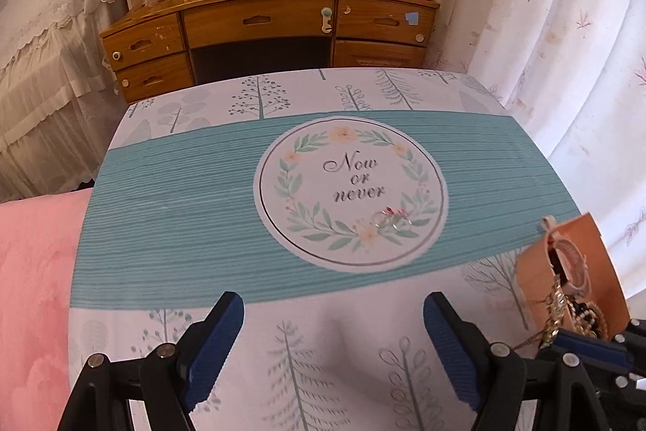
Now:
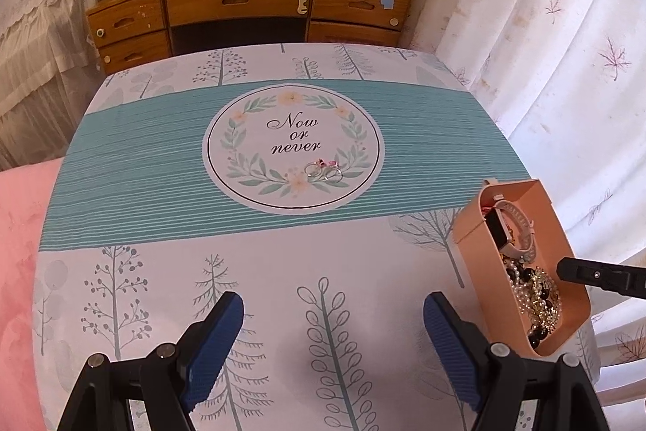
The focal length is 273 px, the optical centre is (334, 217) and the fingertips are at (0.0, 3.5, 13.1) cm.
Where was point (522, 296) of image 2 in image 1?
[575, 330]
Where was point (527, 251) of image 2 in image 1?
[581, 287]
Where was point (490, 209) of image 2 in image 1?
[551, 249]
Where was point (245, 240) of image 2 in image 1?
[319, 303]
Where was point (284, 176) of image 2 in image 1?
[352, 229]
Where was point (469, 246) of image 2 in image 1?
[534, 290]
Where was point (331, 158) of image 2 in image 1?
[397, 205]
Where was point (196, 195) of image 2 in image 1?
[255, 253]
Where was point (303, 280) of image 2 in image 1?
[384, 342]
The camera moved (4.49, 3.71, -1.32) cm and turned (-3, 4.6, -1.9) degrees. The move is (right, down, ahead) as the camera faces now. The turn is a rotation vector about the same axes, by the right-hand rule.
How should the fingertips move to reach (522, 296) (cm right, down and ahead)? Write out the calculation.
Same point in image 1: (575, 330)
Lens distortion: too large to triangulate
Estimated depth ≈ 22.5 cm
Right of the camera ≈ 19.5 cm
Down from the camera ≈ 8.2 cm
Offset = (right, down, depth) - fingertips = (19.5, 8.2, 22.5) - (0.0, 3.5, 13.1) = (19.5, 4.7, 9.4) cm
Between the fingers? no
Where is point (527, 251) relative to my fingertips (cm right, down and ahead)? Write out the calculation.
Same point in image 1: (581, 287)
Lens distortion: too large to triangulate
Estimated depth ≈ 22.5 cm
Right of the camera ≈ 19.7 cm
Down from the camera ≈ 3.5 cm
Offset = (right, down, depth) - fingertips = (19.7, 3.5, 22.5) - (0.0, 3.5, 13.1) = (19.7, 0.0, 9.4) cm
Between the fingers? no
